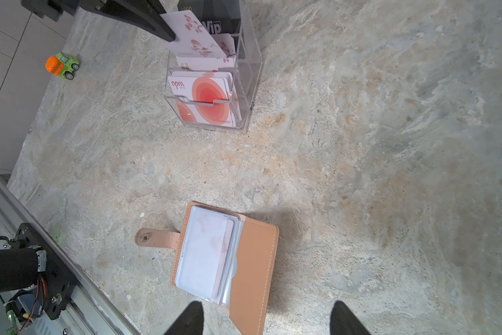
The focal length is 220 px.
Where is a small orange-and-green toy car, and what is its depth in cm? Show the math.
Pixel: (62, 65)
Opposite edges: (58, 75), (67, 54)
Size in the image = sqrt((67 - 58)**2 + (75 - 54)**2) = 23 px
Actual size ~ 4.6 cm
Depth = focal length * actual size / size in the image = 220 * 4.6 / 23 = 44.0 cm
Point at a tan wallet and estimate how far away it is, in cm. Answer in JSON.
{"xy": [257, 247], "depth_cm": 21.7}
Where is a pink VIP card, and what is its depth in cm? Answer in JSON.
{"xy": [195, 43], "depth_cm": 23.6}
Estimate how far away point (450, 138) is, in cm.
20.3
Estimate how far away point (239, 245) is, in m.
0.239
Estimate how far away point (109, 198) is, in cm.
36.4
